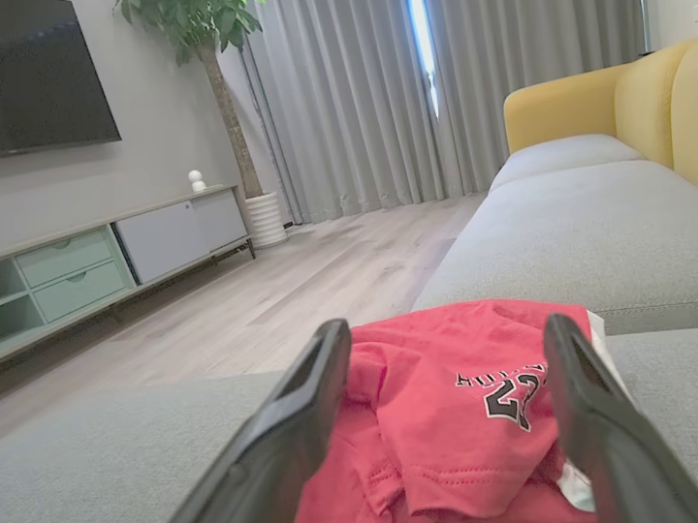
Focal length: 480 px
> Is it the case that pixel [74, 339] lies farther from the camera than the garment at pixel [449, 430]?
yes
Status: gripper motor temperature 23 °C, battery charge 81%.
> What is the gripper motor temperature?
The gripper motor temperature is 23 °C.
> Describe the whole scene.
This is a living room with a pale wood-look floor, closed grey curtains and a sofa in grey and yellow. A low cabinet stands along the left wall below a dark screen, with a tall potted plant near the corner. In the foreground, two dark gripper fingers are on either side of a red garment lying on a grey cushioned surface.
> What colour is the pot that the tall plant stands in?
White.
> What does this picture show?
It shows a gripper's view of a red piece of clothing on a grey sofa in a living room.
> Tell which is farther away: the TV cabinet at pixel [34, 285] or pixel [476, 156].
pixel [476, 156]
